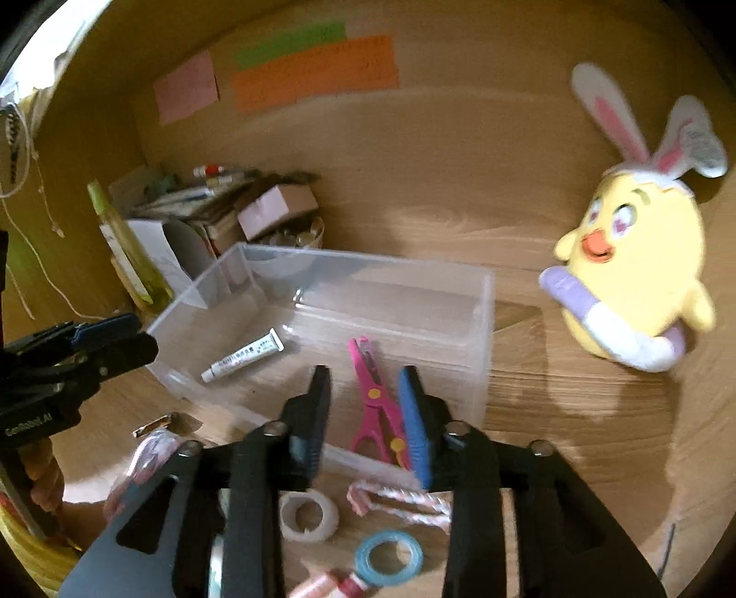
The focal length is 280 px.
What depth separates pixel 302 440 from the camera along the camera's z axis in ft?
0.237

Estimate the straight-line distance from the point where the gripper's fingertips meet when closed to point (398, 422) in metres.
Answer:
0.079

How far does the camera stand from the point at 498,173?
253mm

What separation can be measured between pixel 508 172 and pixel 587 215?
9.6 cm

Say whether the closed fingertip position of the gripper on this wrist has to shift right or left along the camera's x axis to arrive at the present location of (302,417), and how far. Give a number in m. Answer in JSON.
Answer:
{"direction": "left", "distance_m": 0.020}

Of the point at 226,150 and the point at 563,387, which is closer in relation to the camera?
the point at 563,387

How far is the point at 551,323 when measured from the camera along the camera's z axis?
9.72 inches

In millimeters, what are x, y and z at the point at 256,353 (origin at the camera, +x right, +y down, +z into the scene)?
(-98, 44, 249)

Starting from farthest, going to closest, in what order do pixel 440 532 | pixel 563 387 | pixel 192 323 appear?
pixel 192 323
pixel 563 387
pixel 440 532

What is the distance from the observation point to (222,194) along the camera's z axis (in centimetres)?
27.5

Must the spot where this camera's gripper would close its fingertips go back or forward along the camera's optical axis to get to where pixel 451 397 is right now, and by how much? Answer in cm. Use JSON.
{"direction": "forward", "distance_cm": 8.0}

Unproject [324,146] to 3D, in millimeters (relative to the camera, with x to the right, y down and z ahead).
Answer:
(-45, -186, 294)

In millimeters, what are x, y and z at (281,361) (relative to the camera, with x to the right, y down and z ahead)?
(-77, 53, 259)

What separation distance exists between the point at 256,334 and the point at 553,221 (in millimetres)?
355

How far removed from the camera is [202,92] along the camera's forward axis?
266 mm

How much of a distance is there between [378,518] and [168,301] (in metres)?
0.393

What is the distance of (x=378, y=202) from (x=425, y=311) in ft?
0.498

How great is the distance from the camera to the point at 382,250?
36.4 centimetres

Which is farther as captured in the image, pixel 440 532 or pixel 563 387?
pixel 563 387

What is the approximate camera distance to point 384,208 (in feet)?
1.070

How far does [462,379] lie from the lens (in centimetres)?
22.0

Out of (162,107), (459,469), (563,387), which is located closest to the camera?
(459,469)

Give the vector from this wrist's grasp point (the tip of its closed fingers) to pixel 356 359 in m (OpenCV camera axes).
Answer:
(-0.006, 0.009, 0.106)

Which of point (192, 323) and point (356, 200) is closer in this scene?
point (192, 323)

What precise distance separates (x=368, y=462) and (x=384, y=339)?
0.156 m

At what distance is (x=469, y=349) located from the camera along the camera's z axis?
0.241 m

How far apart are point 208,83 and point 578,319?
19.45 inches
